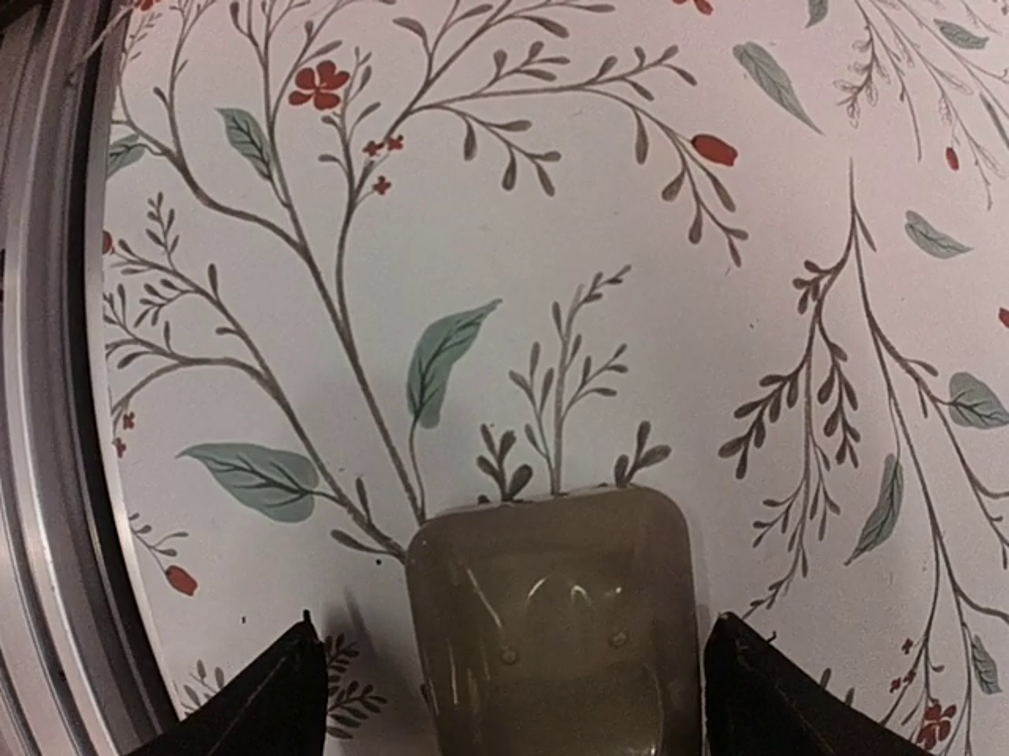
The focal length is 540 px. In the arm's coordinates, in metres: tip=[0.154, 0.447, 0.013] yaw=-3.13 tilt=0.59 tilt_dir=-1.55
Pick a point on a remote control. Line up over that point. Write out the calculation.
Remote control: at (552, 569)
Where the gripper would land: (514, 649)
Offset right in the picture ≈ 0.006 m
Offset up in the picture ≈ 0.020 m
Picture right, in the arm's axes = (cos(yaw), sin(yaw)) = (cos(-3.13), sin(-3.13)) = (-1.000, -0.012)
Picture up, in the arm's axes = (-sin(yaw), cos(yaw)) = (0.012, -1.000)
Move = offset right · picture right + offset up · picture up = 0.006 · (-1.000, -0.012) + 0.020 · (0.012, -1.000) = (-0.006, -0.020) m
New position = tip + move = (0.154, 0.447) + (-0.006, -0.020) = (0.148, 0.427) m
Length of the move = √((-0.006)² + (-0.020)²) = 0.021 m
Lined up already (within 0.02 m)? 0.021 ≥ 0.02, so no
